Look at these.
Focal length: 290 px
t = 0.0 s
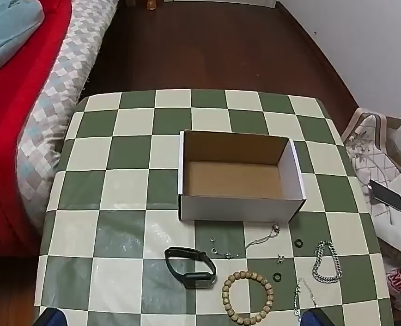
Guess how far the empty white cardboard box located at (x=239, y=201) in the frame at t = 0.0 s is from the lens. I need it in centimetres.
Approximately 38 centimeters.
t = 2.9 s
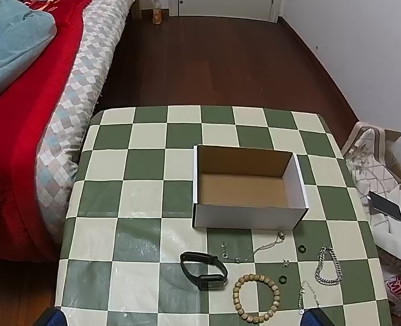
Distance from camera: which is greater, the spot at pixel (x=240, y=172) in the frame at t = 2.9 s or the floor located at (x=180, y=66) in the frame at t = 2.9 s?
It would be the floor located at (x=180, y=66) in the frame at t = 2.9 s.
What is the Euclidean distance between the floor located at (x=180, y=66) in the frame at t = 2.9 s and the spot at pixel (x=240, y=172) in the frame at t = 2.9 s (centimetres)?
I'd say 128 centimeters.
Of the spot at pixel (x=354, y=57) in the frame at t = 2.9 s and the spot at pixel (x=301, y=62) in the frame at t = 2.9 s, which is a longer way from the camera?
I'd go with the spot at pixel (x=301, y=62) in the frame at t = 2.9 s.
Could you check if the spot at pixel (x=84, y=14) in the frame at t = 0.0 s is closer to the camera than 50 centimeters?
no
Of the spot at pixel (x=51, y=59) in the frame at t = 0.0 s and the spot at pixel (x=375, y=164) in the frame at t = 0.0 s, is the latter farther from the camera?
yes
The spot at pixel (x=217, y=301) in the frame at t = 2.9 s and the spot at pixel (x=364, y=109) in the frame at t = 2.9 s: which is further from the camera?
The spot at pixel (x=364, y=109) in the frame at t = 2.9 s is further away.
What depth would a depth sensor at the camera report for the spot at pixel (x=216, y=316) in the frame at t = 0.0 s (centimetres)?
The camera is 34 centimeters from the spot at pixel (x=216, y=316) in the frame at t = 0.0 s.
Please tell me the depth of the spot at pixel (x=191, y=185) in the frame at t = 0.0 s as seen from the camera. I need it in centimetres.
Roughly 46 centimeters from the viewpoint.
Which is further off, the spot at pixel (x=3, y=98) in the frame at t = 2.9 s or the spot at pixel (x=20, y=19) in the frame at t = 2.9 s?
The farther one is the spot at pixel (x=20, y=19) in the frame at t = 2.9 s.
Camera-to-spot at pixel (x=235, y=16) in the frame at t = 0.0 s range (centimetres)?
Roughly 199 centimeters.
